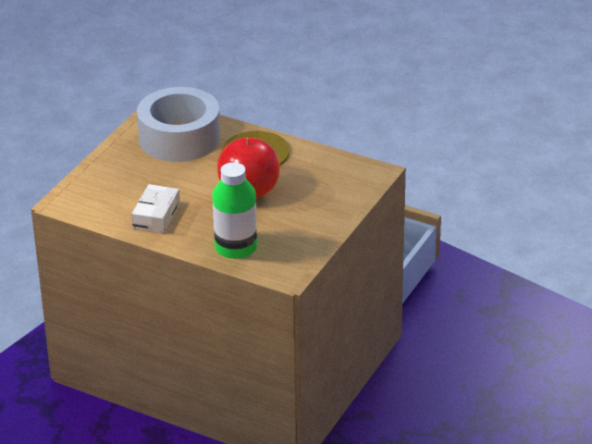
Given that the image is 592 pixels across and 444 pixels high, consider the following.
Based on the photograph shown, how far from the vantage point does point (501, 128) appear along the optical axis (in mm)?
4810

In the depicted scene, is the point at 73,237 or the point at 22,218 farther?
the point at 22,218

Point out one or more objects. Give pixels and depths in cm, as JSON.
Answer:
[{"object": "bottle", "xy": [234, 214], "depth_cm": 239.8}, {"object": "box", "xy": [155, 209], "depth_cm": 248.2}]

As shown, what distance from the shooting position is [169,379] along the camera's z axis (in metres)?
2.578

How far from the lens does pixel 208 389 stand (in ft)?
8.371

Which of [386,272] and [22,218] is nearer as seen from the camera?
[386,272]

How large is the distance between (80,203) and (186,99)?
0.231m

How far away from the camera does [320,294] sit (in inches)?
96.10

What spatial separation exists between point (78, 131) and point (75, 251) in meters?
2.323

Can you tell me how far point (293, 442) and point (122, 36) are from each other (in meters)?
2.802

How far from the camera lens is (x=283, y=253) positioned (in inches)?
96.33

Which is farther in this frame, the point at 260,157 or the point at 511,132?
the point at 511,132

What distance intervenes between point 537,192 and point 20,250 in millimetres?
1214

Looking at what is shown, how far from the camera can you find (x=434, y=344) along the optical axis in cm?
275.1

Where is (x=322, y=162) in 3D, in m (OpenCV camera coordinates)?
(0.035, -0.080, 2.606)

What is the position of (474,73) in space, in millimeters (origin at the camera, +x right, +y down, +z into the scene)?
(460, -382, 5012)

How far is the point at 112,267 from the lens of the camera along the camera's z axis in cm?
251.0

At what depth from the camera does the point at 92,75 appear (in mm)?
5028
